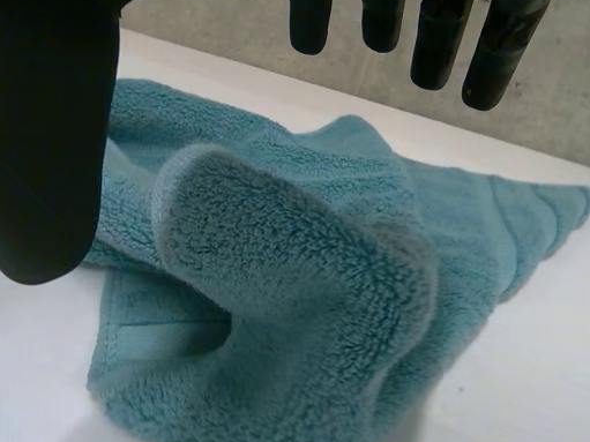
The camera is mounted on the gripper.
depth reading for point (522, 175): 51.0 cm
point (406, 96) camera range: 66.7 cm
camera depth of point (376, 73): 67.2 cm
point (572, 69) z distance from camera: 57.2 cm
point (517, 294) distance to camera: 27.5 cm
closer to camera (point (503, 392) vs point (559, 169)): Point (503, 392)
